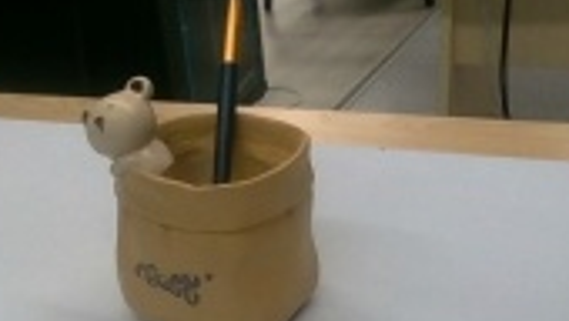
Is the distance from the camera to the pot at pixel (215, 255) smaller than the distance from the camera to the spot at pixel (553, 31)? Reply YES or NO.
YES.

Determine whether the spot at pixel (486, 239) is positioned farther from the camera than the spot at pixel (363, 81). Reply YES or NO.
NO.

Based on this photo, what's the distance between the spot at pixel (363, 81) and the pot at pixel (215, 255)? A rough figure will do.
The distance separating the spot at pixel (363, 81) and the pot at pixel (215, 255) is roughly 2406 mm.

